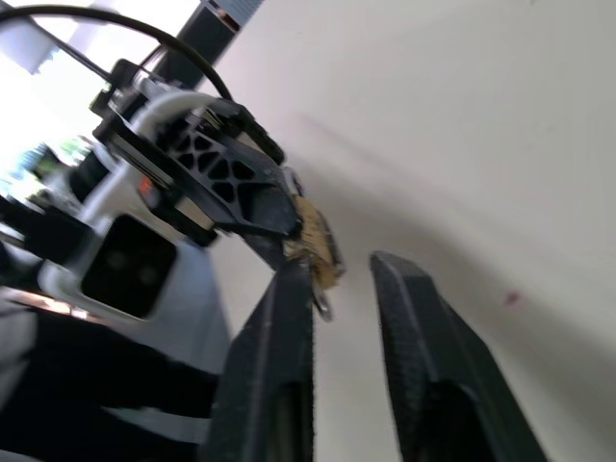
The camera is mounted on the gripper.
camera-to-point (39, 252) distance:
6.2 in
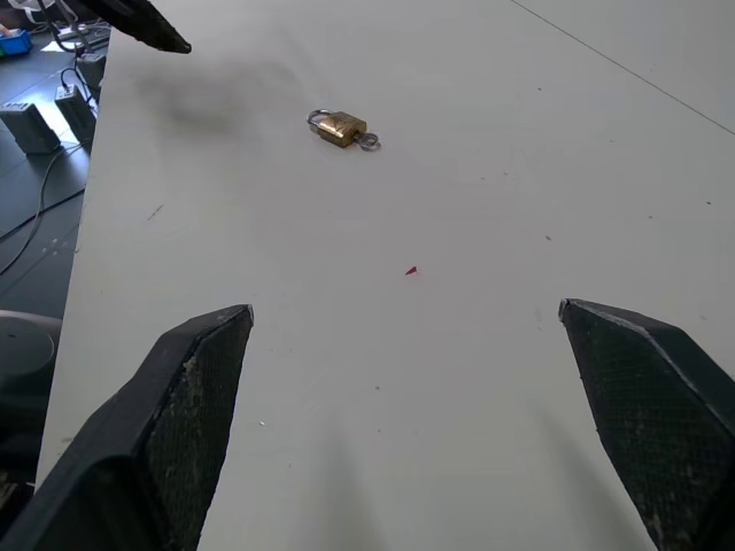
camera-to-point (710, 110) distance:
10.7 in
